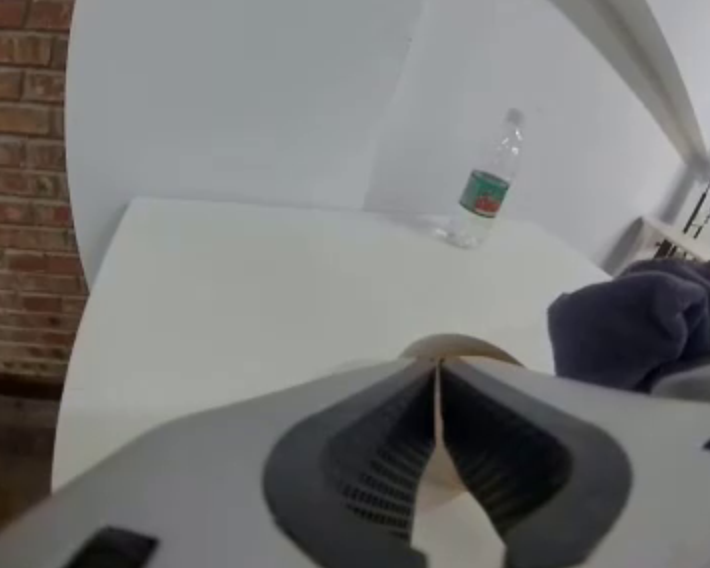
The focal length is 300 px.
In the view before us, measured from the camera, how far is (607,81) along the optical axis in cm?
69.6

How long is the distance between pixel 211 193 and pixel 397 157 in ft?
1.27

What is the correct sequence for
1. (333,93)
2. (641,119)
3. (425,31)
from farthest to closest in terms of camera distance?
(641,119), (425,31), (333,93)

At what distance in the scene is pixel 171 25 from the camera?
0.24m

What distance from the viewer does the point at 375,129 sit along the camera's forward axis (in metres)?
0.40

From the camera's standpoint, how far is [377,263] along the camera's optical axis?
38.5 cm

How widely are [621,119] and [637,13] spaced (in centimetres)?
53.0

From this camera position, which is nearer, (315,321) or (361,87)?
(315,321)

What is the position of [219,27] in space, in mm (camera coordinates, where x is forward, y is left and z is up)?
(255, 170, 273)

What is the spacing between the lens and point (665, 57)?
0.56 metres

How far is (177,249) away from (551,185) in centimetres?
116.2

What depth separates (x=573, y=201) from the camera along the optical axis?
105.7cm

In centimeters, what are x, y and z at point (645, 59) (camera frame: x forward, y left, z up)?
(66.7, -122.8, 92.0)

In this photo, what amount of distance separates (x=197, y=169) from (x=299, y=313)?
23.8cm

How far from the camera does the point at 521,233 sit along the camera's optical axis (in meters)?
0.61

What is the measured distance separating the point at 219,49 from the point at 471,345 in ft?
1.32

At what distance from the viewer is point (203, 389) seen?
21.2cm

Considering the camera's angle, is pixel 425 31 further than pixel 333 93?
Yes

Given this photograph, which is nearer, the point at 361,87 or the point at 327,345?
the point at 327,345

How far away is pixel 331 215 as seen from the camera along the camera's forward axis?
45.3cm

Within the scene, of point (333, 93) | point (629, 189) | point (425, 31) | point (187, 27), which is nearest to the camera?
point (187, 27)

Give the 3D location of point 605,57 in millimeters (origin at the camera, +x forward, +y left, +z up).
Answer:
(624, -869, 777)

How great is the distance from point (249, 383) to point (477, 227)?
1.211 feet
